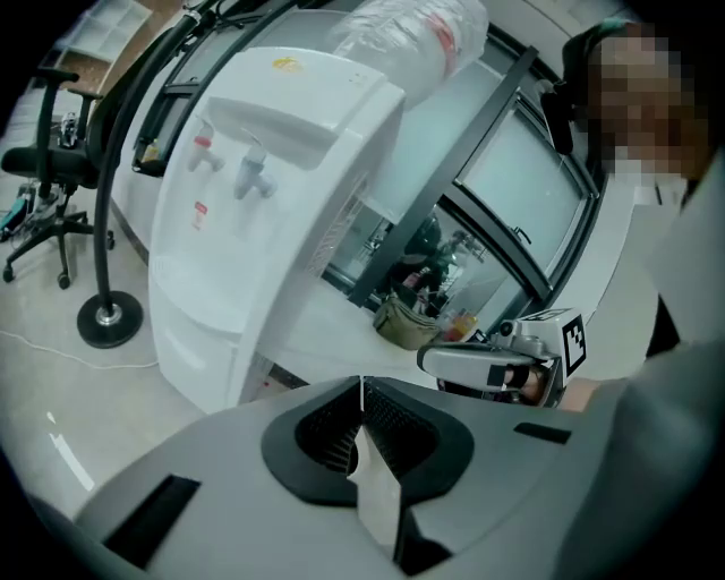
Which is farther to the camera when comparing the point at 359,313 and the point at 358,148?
the point at 359,313

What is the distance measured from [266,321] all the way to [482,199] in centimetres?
90.7

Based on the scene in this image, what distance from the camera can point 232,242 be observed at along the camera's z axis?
0.697ft

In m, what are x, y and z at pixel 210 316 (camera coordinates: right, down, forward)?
(-0.229, 0.039, 0.206)

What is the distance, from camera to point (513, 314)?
0.886m

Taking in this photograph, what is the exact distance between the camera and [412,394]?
7.7cm

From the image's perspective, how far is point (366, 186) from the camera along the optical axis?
28.1 cm

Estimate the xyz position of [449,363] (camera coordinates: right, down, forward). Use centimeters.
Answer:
(7.1, 5.9, 12.5)

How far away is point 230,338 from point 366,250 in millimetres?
733

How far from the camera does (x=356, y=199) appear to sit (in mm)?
287

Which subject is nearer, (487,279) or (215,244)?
(215,244)

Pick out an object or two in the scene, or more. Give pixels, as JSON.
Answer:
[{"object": "plastic-wrapped bottle", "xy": [414, 35]}, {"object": "white water dispenser", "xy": [266, 194]}]

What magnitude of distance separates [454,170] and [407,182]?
0.702 ft

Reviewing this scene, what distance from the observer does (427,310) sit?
1.042 metres

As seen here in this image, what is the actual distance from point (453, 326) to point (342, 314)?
2.747 ft

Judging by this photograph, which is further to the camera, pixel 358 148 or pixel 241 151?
pixel 241 151

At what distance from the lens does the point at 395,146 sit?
2.084 feet

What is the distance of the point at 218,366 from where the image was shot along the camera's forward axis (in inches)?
10.04
